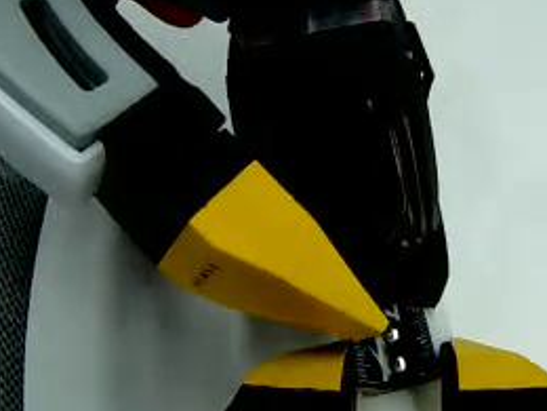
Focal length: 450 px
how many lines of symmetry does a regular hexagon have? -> a regular hexagon has six lines of symmetry.
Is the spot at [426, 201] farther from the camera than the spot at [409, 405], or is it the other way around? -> The spot at [409, 405].
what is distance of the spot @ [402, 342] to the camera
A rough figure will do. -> 5 in.
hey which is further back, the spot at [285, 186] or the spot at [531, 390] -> The spot at [285, 186].
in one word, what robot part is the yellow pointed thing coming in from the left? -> finger
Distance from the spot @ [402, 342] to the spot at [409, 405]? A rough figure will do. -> 1 in.
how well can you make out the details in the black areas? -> poorly, they're very dark
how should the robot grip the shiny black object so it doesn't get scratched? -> gently, with light pressure
